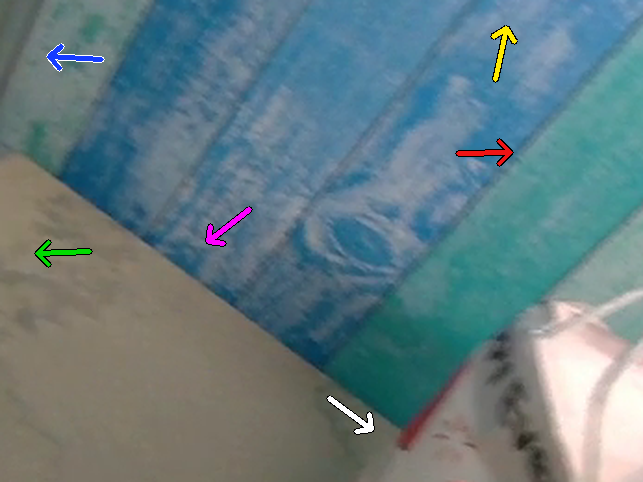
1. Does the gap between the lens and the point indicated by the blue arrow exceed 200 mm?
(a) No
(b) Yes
b
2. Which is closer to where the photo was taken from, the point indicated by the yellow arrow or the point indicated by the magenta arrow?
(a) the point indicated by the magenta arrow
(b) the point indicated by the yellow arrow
b
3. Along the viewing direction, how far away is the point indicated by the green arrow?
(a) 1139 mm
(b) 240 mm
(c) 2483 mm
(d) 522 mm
d
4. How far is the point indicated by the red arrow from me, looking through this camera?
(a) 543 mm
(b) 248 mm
a
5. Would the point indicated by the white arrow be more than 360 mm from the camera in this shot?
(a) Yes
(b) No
a
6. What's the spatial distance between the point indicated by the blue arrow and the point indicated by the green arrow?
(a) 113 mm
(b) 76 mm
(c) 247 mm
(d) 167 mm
d
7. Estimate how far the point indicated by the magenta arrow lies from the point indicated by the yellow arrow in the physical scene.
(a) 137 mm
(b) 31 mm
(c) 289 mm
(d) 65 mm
c
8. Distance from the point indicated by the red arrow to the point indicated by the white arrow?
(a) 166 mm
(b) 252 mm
b
